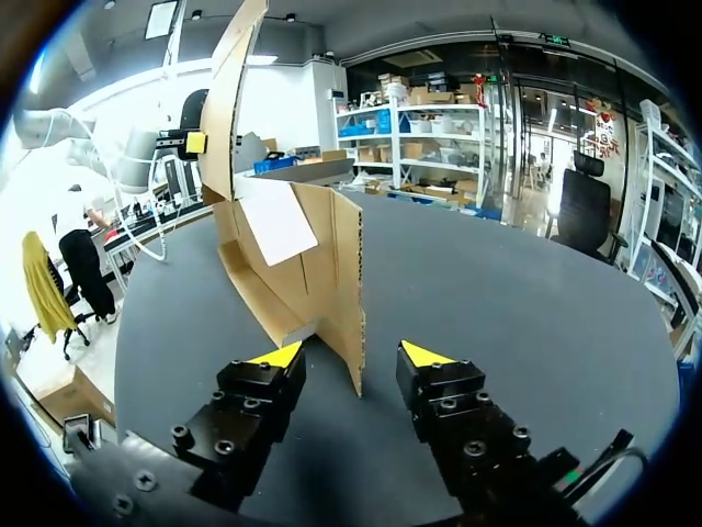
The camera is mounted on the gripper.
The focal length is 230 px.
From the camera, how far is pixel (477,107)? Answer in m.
In camera coordinates, pixel (477,107) has a depth of 1.681 m.

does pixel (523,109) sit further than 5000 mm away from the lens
No

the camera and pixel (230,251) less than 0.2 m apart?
No

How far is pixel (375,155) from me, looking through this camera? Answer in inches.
From the lens, pixel (375,155) is about 120.4 in away.

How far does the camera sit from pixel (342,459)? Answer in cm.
Pixel (342,459) sits 10.4 cm from the camera.

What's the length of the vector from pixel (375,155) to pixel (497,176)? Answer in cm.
As the crow flies, pixel (375,155) to pixel (497,176) is 171.1 cm.

